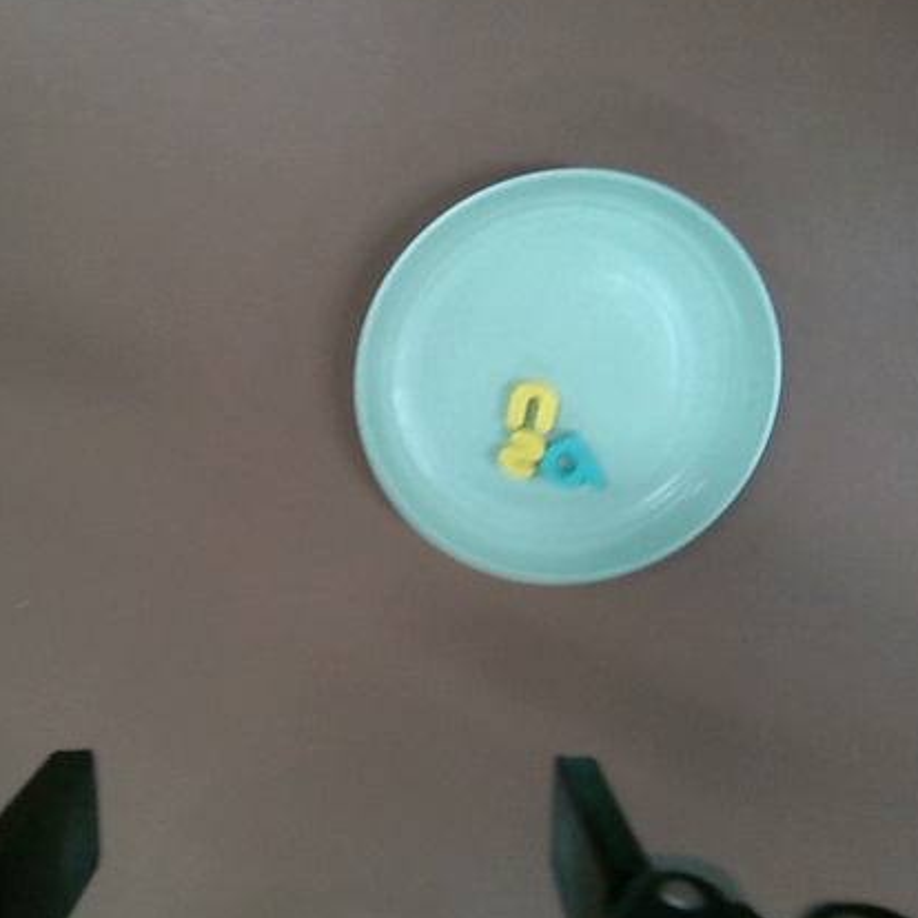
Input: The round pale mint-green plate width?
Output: Best guess: 0.196 meters.
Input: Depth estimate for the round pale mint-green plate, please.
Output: I'd estimate 0.406 meters.
